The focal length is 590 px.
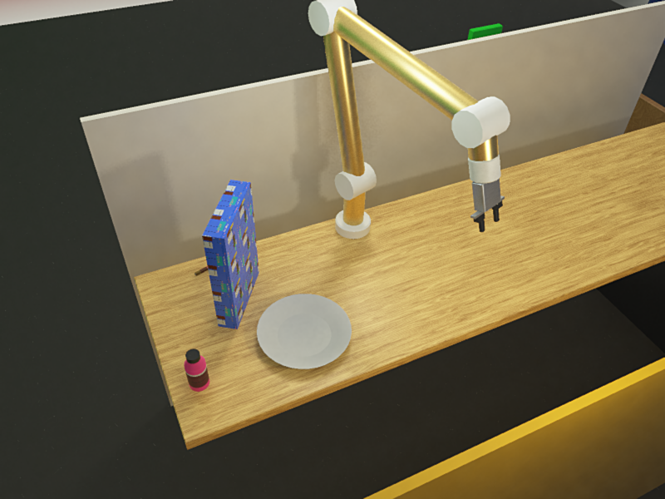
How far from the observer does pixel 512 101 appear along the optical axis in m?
2.017

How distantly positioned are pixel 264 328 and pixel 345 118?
1.814 ft

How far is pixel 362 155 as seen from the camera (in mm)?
1529

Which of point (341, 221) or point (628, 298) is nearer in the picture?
point (341, 221)

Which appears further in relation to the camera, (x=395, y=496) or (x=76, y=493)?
(x=76, y=493)

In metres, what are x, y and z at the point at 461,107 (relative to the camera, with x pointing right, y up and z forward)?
(0.253, 0.278, 1.149)

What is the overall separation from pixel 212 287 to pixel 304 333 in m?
0.251

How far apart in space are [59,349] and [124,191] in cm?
121.9

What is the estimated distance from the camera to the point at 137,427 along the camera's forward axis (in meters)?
2.231

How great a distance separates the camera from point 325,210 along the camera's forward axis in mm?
1966

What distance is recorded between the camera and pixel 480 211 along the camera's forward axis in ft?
4.015

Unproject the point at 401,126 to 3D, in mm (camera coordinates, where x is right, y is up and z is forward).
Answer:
(221, 391, 1870)

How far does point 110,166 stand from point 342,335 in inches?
29.18

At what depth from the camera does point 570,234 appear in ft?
5.592

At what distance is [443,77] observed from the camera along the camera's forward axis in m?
1.190

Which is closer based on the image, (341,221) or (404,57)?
(404,57)

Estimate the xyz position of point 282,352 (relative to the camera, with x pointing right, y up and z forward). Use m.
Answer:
(-0.118, -0.240, 1.372)

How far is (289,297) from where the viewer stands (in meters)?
1.474

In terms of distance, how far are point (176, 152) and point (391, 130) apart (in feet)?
2.227

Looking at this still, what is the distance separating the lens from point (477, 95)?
75.75 inches

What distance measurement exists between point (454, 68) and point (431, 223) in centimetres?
49.4

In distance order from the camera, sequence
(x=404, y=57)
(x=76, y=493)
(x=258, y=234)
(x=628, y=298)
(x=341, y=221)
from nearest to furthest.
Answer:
(x=404, y=57) < (x=341, y=221) < (x=258, y=234) < (x=76, y=493) < (x=628, y=298)

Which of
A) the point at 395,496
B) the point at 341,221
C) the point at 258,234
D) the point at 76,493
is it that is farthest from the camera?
the point at 76,493
